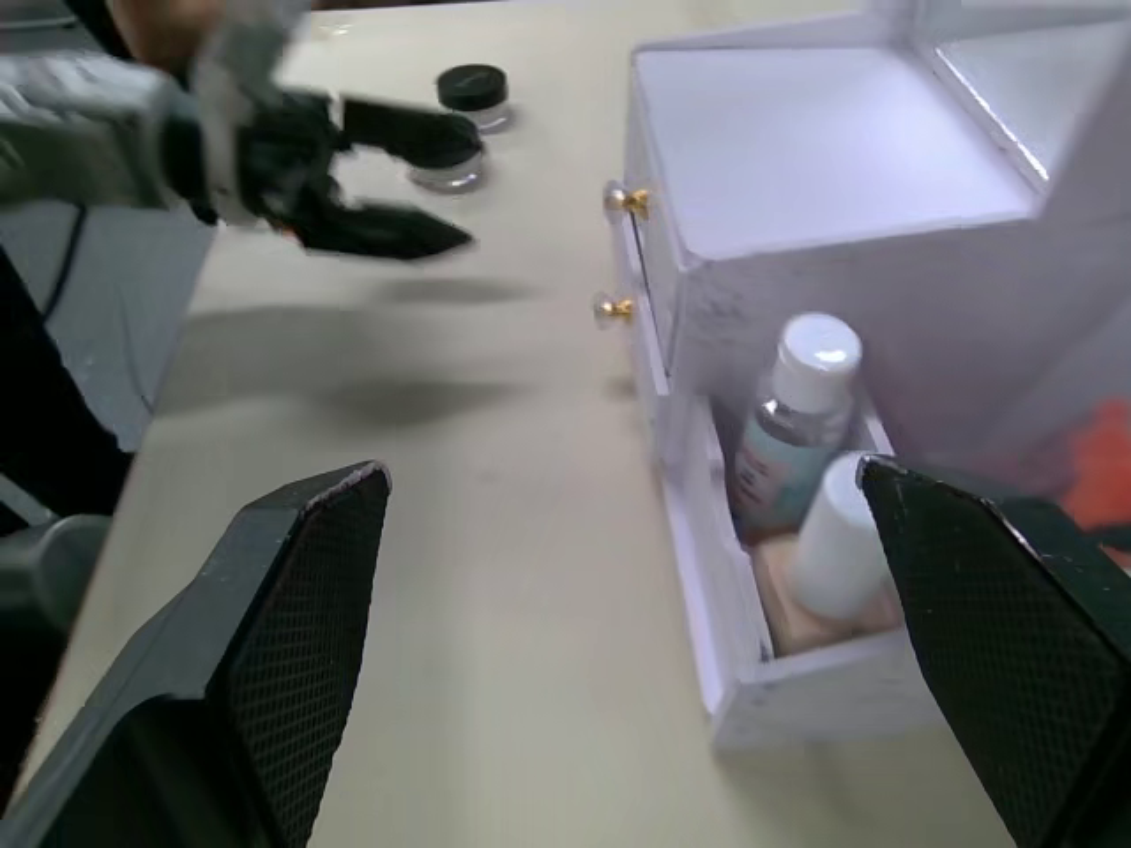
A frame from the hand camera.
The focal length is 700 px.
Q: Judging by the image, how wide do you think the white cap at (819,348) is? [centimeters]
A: Roughly 2.1 centimetres.
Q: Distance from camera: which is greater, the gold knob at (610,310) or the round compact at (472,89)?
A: The round compact.
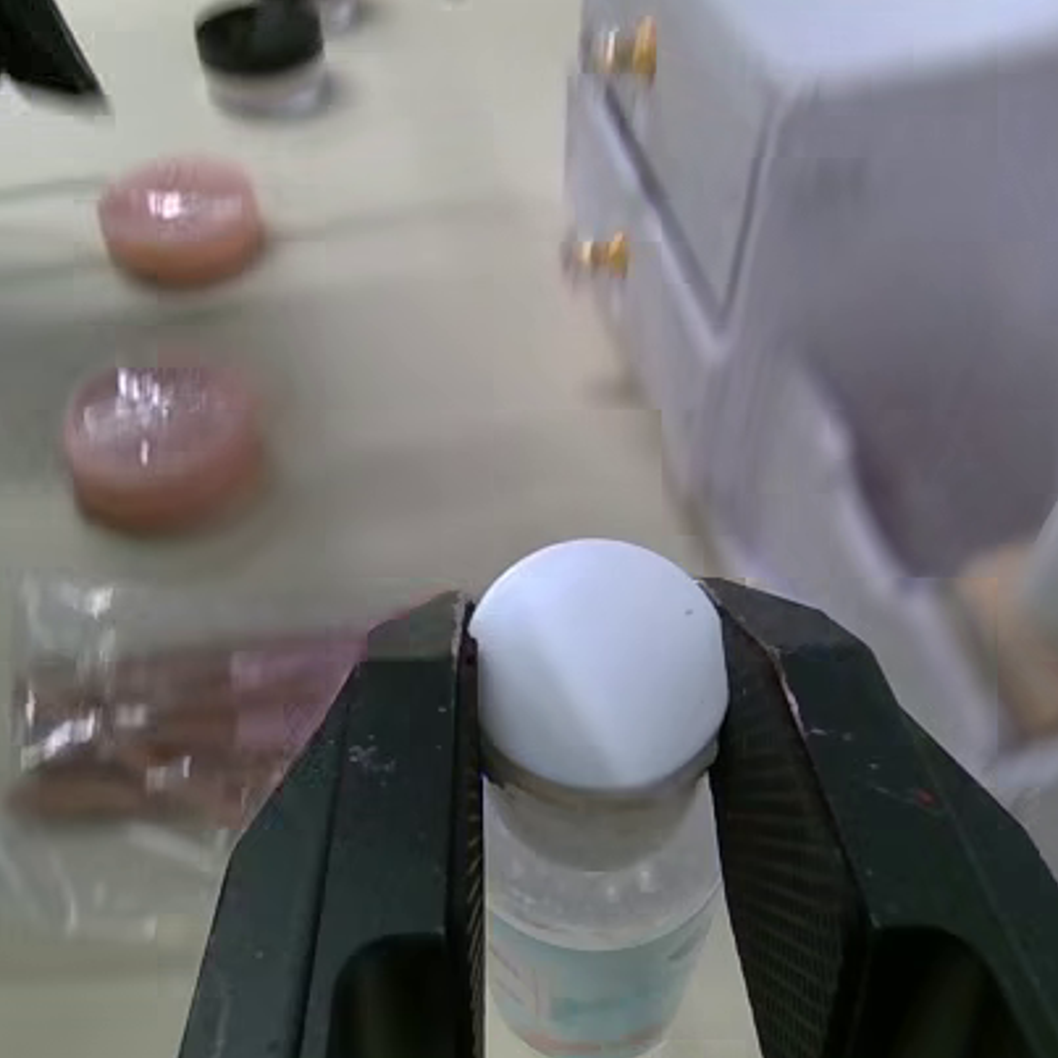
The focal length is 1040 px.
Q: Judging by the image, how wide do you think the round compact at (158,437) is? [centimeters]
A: Roughly 5.1 centimetres.
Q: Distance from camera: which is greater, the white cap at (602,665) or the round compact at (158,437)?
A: The round compact.
